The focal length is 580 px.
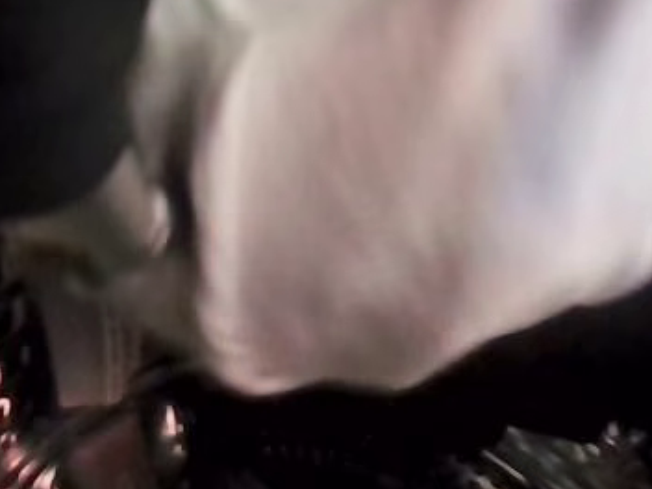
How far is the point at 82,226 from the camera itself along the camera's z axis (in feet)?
0.324

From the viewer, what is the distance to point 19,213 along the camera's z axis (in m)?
0.092

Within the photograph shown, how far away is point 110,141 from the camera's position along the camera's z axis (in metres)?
0.089

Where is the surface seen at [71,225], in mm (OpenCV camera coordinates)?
(-45, -3, 97)

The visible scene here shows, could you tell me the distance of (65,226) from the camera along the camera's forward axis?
97 millimetres

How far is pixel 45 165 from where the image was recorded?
86mm

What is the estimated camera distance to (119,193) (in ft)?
0.316

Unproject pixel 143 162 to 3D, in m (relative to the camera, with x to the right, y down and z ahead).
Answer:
(-0.032, -0.015, 0.100)

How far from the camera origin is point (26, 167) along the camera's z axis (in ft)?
0.278

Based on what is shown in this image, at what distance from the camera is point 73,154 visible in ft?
0.282
